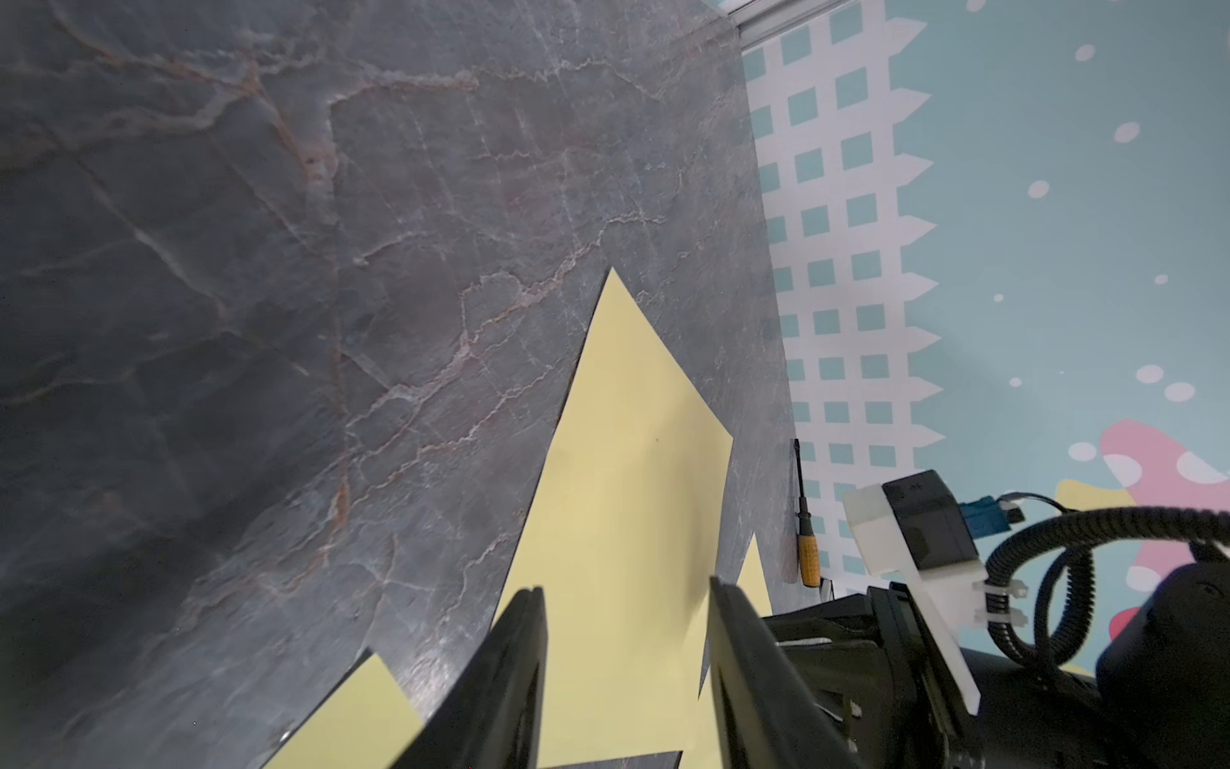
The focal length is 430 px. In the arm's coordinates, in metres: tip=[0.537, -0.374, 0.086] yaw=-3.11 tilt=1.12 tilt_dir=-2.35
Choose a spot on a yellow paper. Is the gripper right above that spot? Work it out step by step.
Yellow paper: at (617, 548)
Going straight down, the gripper lands at: (442, 576)
Error right in the image: about 0.096 m
Error up in the image: about -0.006 m (measured in the arm's xy plane; from this camera angle, the point appears above the landing spot)
Image right, in the arm's axes = (cos(yaw), sin(yaw)) = (cos(-3.11), sin(-3.11)) = (-1.000, -0.032)
Image up, in the arm's axes = (-sin(yaw), cos(yaw)) = (0.032, -1.000)
Move = error right * image right + error up * image up = 0.096 * (-1.000, -0.032) + (-0.006) * (0.032, -1.000) = (-0.096, 0.003) m
Target = tip + move = (0.537, -0.374) + (-0.096, 0.003) = (0.441, -0.371) m
Distance to move = sqrt((-0.096)^2 + 0.003^2) = 0.096 m
Lined up (within 0.02 m)? 0.096 >= 0.02, so no
